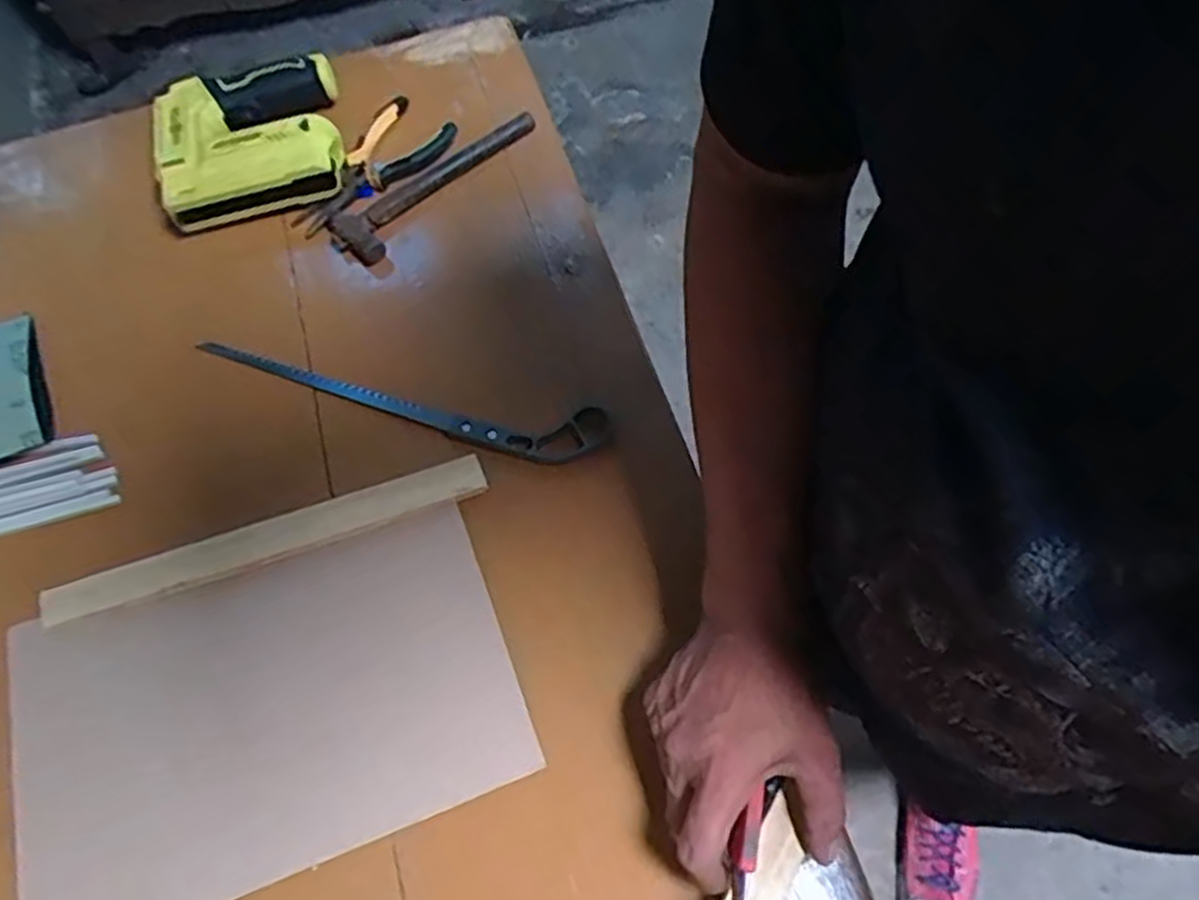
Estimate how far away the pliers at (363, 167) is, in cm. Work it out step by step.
Edge pixels: (409, 104), (304, 235)
Physical size parallel to the image plane ≈ 14.5 cm
Size in the image = √((409 − 304)² + (235 − 104)²) = 168 px
Focal length ≈ 790 px
Distance = focal length × physical size / size in the image = 790 × 14.5 / 168 = 68.2 cm
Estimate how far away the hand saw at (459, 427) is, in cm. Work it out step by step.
Edge pixels: (199, 350), (609, 419)
Physical size parallel to the image plane ≈ 30.4 cm
Size in the image = √((609 − 199)² + (419 − 350)²) = 416 px
Distance = focal length × physical size / size in the image = 790 × 30.4 / 416 = 57.7 cm
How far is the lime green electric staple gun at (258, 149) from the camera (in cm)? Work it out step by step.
Edge pixels: (153, 163), (338, 128)
Physical size parallel to the image plane ≈ 15.9 cm
Size in the image = √((338 − 153)² + (163 − 128)²) = 188 px
Distance = focal length × physical size / size in the image = 790 × 15.9 / 188 = 66.8 cm
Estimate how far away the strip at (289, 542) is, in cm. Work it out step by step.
Edge pixels: (38, 616), (484, 471)
Physical size parallel to the image plane ≈ 31.4 cm
Size in the image = √((484 − 38)² + (616 − 471)²) = 469 px
Distance = focal length × physical size / size in the image = 790 × 31.4 / 469 = 52.9 cm
